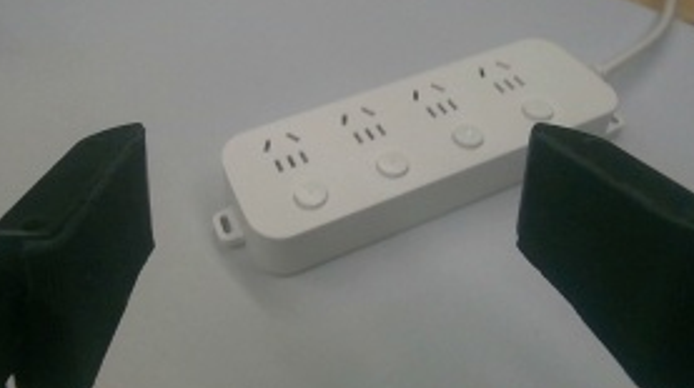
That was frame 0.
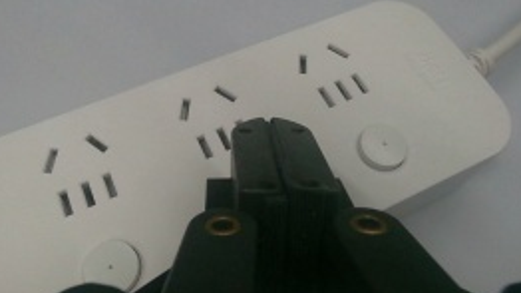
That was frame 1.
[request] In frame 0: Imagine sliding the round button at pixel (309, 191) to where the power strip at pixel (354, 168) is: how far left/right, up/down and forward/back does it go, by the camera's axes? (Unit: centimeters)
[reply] right by 2.2 centimeters, then up by 0.9 centimeters, then forward by 0.9 centimeters
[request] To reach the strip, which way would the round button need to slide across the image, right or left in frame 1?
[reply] left
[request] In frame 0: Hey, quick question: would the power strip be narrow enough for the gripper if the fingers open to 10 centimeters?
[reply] yes
